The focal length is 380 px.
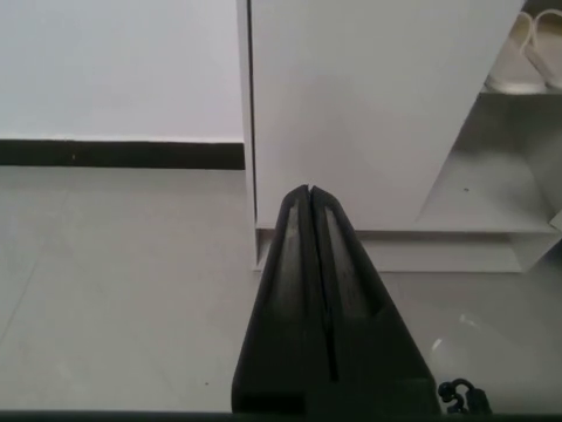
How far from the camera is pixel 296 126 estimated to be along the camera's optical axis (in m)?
0.392

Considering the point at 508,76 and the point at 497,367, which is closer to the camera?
the point at 508,76

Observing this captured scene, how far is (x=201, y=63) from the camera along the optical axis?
1.960 ft

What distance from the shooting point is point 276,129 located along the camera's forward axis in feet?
1.291

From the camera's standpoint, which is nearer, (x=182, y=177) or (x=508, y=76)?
(x=508, y=76)

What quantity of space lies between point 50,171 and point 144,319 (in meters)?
0.371

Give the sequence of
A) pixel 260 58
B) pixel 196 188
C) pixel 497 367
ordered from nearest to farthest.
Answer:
1. pixel 260 58
2. pixel 497 367
3. pixel 196 188

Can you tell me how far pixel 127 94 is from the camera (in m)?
0.635

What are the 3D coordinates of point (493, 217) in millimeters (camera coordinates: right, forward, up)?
(306, 551, -9)

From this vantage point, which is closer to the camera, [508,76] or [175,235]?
[508,76]

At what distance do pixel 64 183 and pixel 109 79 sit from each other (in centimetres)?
23.3

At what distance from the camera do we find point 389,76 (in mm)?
352

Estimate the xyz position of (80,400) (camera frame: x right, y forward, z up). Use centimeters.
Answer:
(-27.6, 51.0, -25.9)

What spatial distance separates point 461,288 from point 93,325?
59.6 centimetres

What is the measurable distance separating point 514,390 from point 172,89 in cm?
69.8

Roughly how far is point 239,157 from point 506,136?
46.7 cm

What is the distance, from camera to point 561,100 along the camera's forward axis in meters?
0.533

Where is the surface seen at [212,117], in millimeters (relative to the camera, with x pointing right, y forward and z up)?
(-123, 672, 164)

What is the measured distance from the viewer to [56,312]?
0.582 meters

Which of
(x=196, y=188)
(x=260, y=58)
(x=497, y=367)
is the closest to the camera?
(x=260, y=58)

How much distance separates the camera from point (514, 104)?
2.120 ft

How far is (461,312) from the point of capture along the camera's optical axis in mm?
616

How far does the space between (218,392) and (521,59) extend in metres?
0.562
